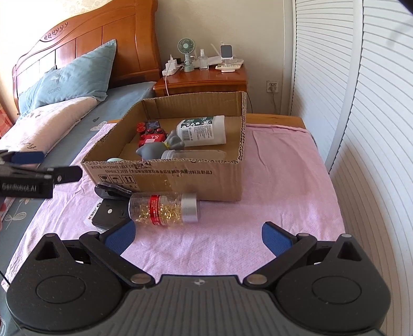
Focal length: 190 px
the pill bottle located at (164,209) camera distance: 9.5 inches
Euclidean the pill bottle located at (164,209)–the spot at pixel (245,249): 4.5 inches
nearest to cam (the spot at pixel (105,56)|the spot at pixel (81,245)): the spot at pixel (81,245)
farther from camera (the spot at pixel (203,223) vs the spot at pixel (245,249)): the spot at pixel (203,223)
